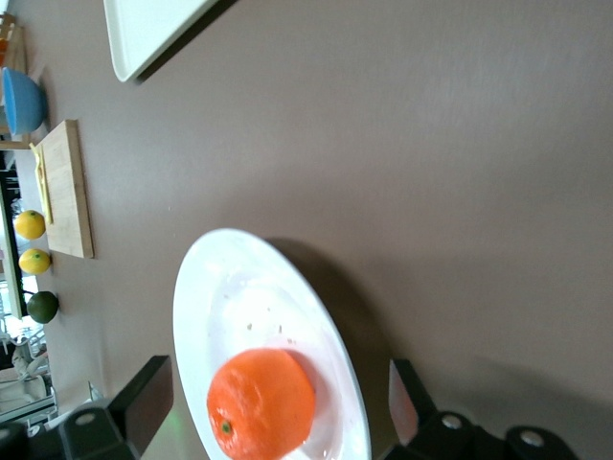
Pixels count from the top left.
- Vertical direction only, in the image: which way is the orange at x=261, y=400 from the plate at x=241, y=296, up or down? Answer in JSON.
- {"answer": "down"}
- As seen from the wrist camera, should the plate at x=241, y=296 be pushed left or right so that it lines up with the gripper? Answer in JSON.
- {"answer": "right"}
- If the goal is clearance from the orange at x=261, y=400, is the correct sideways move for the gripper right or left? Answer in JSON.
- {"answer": "right"}
